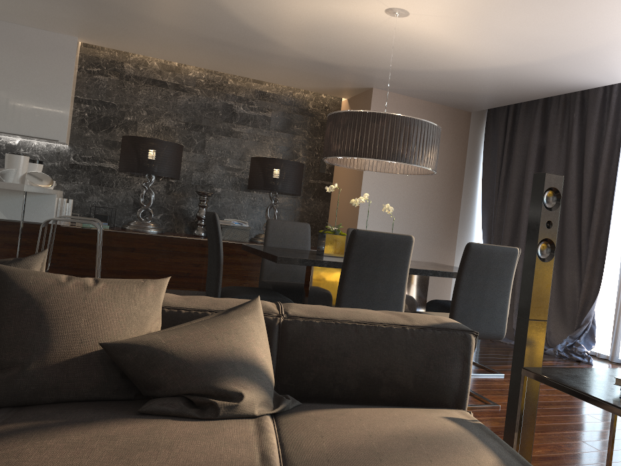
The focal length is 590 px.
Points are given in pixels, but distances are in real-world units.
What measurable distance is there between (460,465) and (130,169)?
17.2 ft

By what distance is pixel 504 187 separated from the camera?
21.2 feet

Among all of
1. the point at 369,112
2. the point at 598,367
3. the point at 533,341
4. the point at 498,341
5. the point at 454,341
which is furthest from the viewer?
the point at 498,341

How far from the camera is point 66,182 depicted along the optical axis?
20.9 feet

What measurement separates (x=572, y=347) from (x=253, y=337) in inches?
174

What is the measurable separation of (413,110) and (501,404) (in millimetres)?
3876

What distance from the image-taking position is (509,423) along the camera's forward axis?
225cm

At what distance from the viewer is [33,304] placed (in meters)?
1.64

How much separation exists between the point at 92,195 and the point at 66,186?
0.82 ft

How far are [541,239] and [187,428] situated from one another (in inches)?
58.5

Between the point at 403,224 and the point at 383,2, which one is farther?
the point at 403,224

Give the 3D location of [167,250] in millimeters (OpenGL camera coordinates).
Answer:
(-1399, -174, -6009)

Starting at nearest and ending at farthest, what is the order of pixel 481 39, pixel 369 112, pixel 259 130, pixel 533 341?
1. pixel 533 341
2. pixel 369 112
3. pixel 481 39
4. pixel 259 130

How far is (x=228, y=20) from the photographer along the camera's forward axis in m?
4.81

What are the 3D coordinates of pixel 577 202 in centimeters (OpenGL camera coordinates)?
(263, 31, -552)

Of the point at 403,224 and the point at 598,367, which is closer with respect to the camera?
the point at 598,367

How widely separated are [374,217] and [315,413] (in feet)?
15.8

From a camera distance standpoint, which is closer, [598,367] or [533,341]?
[533,341]

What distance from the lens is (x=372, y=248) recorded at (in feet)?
9.99

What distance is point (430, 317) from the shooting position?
2.11 meters

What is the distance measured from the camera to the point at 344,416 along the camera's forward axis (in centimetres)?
164

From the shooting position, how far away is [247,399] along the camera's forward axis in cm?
155

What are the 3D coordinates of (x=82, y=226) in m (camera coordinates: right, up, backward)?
(-2.10, 0.06, -5.76)
